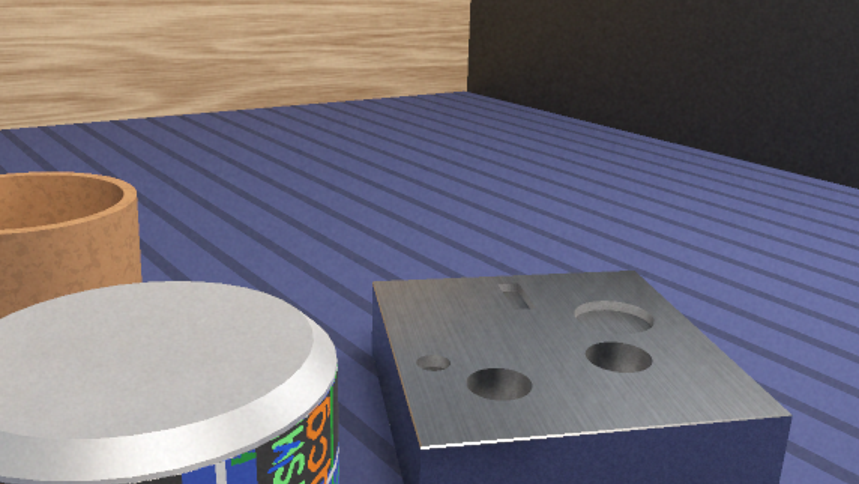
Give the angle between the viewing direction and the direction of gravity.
71°
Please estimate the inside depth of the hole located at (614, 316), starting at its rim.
0.5 centimeters
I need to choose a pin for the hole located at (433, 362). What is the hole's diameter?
1.3 centimeters
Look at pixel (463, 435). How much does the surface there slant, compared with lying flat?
1°
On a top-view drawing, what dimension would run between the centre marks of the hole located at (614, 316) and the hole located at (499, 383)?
8.4 centimeters
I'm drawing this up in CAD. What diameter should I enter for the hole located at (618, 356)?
2.7 centimeters
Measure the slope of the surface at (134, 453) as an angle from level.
45°
